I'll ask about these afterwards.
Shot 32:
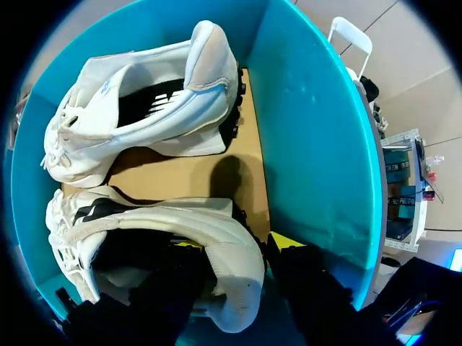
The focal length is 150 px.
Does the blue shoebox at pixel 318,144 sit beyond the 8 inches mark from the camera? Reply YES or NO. NO
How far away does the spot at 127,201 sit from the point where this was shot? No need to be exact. around 6 inches
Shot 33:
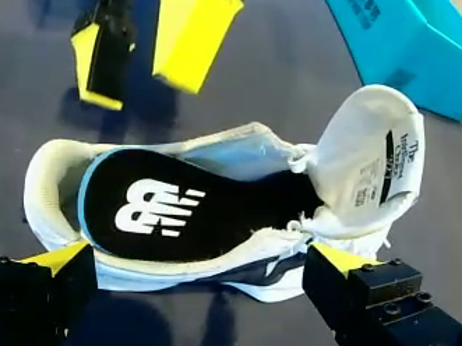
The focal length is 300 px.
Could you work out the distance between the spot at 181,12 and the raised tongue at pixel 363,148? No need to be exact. around 4 inches
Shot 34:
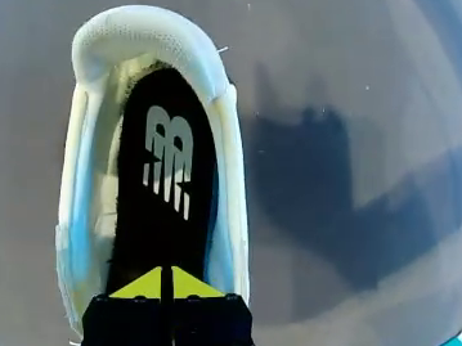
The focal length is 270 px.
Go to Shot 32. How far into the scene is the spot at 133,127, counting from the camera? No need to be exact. around 3 inches
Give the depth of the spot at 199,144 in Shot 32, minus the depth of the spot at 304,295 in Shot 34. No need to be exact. -3 inches
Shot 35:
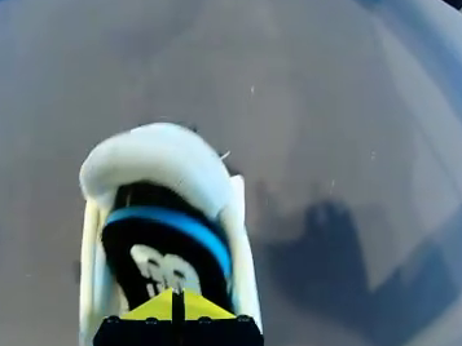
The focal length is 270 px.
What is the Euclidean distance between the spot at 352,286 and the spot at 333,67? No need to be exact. around 7 inches
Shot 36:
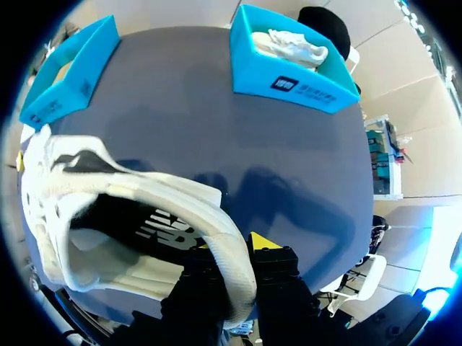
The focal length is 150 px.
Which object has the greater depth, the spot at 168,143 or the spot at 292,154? the spot at 292,154
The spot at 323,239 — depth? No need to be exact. around 16 inches
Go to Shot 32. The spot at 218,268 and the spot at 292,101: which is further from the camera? the spot at 292,101
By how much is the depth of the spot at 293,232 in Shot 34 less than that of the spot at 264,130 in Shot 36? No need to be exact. 6 inches
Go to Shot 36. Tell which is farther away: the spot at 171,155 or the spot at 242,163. the spot at 242,163
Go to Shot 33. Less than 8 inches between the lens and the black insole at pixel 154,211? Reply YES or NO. YES
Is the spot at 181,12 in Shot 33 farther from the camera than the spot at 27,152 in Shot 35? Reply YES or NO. NO
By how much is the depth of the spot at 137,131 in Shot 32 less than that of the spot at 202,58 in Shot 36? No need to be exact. 9 inches
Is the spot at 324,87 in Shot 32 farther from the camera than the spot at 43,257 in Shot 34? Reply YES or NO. NO
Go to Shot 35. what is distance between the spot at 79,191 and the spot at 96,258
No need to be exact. around 4 inches
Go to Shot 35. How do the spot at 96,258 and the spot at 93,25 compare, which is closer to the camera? the spot at 96,258
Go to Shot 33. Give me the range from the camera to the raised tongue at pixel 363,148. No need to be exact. around 5 inches
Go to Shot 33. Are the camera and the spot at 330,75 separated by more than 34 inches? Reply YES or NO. NO
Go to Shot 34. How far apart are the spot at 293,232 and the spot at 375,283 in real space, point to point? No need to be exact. around 5 inches
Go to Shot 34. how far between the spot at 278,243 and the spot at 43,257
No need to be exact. around 7 inches
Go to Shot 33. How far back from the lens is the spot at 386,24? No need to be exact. around 13 inches
